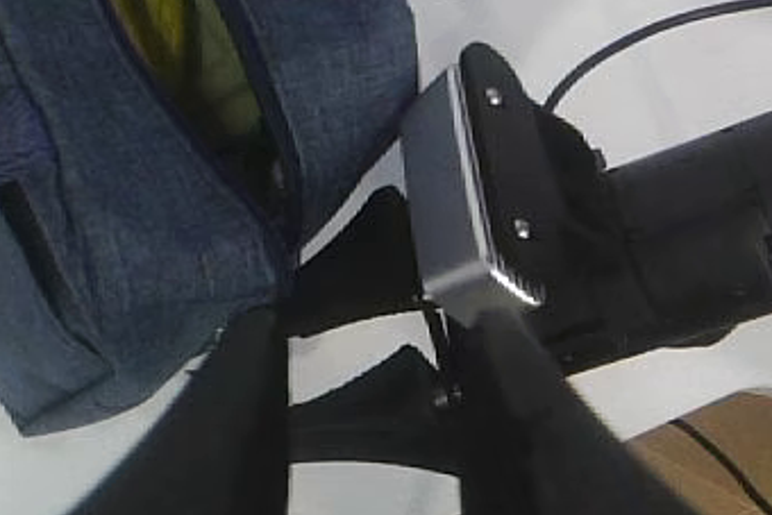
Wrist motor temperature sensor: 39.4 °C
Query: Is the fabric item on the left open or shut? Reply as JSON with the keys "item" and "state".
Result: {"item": "blue bag", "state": "open"}
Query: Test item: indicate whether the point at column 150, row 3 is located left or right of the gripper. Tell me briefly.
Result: For the point at column 150, row 3, it's left.
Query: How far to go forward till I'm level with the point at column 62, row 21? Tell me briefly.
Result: Approx. 15.6 cm.
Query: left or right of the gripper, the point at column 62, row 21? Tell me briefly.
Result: Confirmed: left.
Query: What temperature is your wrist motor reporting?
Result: 39.4 °C
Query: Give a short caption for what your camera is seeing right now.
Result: A blue fabric bag lies on a white surface beside black and silver robot hardware.
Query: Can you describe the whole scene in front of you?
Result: A blue fabric bag sits at the upper left on a white surface, with something yellow-green visible through its opening. Black gripper parts reach in from the bottom, and a black device with a silver casing and a cable is on the right. Part of something brown with a dark line across it shows in the lower right corner.
